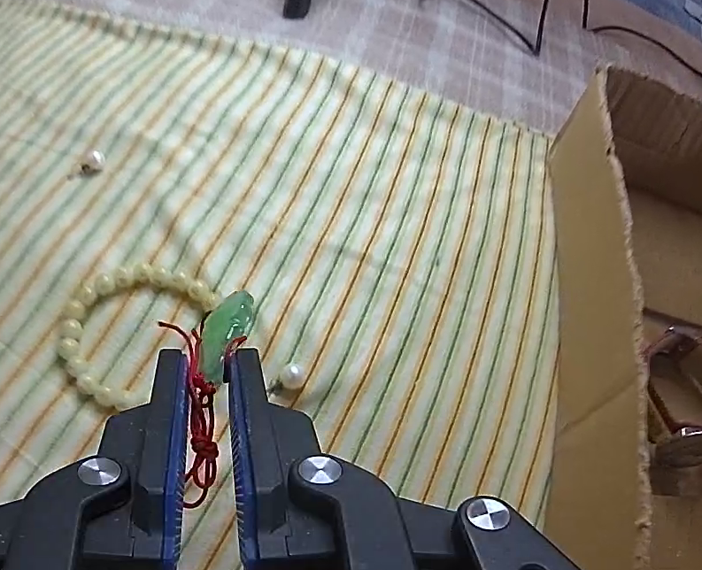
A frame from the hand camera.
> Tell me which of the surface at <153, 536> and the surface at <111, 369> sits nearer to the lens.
the surface at <153, 536>
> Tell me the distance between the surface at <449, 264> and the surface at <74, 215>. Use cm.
15.6 cm
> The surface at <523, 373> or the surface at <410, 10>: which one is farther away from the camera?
the surface at <410, 10>
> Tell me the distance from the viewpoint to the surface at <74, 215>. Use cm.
19.9 cm
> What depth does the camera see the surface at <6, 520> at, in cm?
6.0 cm
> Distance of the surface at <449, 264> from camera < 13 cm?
no
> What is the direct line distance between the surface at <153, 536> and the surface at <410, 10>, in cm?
33.8 cm
